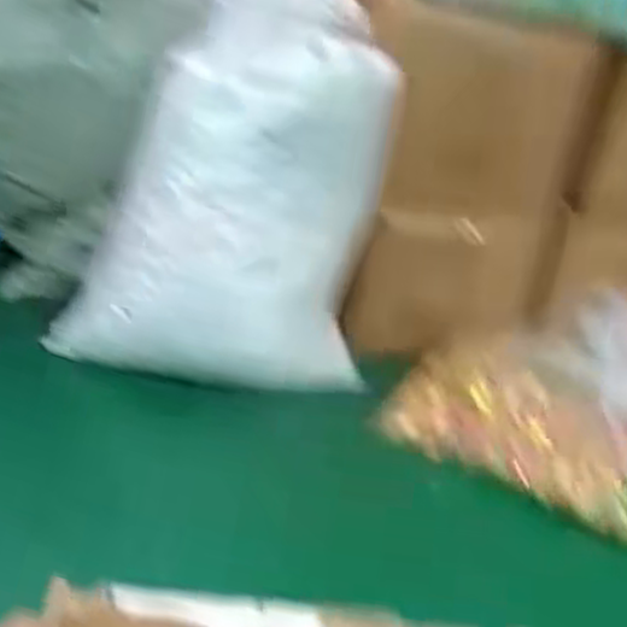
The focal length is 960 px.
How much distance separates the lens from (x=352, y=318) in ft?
6.811

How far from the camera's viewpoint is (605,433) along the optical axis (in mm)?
1872

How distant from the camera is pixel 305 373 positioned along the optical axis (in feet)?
6.179

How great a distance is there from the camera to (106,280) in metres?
1.800

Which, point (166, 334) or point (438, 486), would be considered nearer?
point (166, 334)

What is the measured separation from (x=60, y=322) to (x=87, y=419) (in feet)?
0.731

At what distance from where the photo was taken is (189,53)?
5.425ft

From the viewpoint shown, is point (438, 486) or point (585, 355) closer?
point (585, 355)

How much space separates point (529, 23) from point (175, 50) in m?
0.643

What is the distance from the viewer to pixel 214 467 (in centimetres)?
202.2

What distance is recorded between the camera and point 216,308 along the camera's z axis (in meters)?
1.790

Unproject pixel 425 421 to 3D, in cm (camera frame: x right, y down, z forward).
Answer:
(19.9, 19.6, 177.2)

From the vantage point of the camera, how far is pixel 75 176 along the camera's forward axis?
1.805 metres

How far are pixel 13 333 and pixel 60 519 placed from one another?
413 mm

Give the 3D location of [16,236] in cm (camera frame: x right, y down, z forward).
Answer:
(-62.4, -16.0, 197.6)

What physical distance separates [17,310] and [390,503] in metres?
0.892

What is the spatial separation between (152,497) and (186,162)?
75.4cm

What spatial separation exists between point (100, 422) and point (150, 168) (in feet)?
1.847

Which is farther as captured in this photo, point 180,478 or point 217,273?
point 180,478

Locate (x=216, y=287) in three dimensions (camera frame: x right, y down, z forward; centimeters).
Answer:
(-18.1, -4.7, 176.3)

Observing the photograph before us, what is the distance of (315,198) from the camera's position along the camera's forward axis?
1.712 m
